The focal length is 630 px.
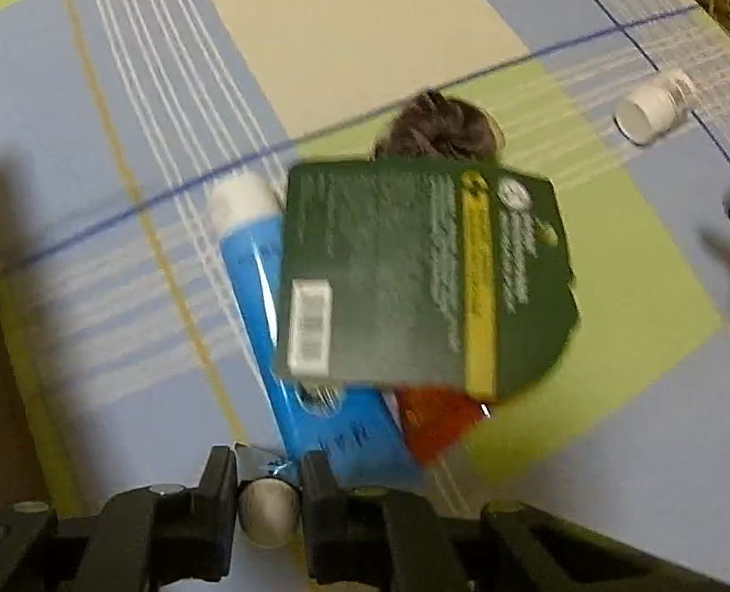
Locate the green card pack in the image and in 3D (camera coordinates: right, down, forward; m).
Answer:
[419,272], at (0.018, -0.008, 0.211)

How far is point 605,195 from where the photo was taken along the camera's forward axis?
272 mm

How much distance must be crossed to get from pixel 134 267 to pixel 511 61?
20.5 cm

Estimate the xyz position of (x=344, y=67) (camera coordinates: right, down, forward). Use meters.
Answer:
(-0.008, -0.106, 0.277)

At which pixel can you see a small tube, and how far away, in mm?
[267, 507], 131 mm

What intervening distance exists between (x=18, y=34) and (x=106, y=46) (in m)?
0.053

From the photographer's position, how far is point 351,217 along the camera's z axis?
0.217m

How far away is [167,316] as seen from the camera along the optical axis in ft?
0.734

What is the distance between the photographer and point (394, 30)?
0.291 m

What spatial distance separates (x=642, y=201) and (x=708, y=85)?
0.115m

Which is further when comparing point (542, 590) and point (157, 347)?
point (157, 347)

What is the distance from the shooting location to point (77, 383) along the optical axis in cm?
21.0

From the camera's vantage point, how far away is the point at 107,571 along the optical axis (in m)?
0.070

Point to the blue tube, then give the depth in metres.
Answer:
(256, 296), 0.209 metres

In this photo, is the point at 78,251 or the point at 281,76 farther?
the point at 281,76

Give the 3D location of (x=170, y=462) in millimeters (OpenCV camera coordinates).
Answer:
(-67, 58, 205)

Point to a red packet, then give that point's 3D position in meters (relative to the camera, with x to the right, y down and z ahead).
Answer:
[440,418], at (0.026, 0.042, 0.213)

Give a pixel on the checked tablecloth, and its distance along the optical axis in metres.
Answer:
(133, 28), 0.272 metres

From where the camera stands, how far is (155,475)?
0.202m

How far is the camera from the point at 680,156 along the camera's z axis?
0.291m

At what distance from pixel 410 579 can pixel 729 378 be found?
0.238m

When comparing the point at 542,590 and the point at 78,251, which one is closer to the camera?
the point at 542,590

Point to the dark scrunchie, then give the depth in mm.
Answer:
(440, 130), 237 mm
